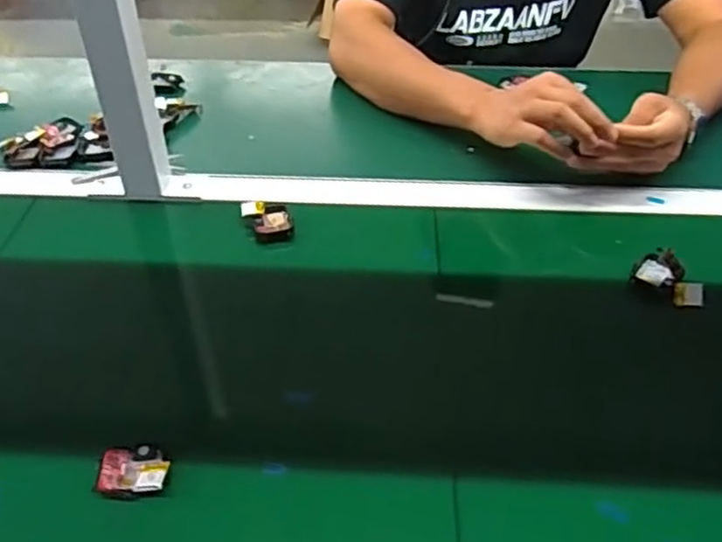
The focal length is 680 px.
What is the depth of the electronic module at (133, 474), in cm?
45.1
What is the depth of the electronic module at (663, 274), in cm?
58.5
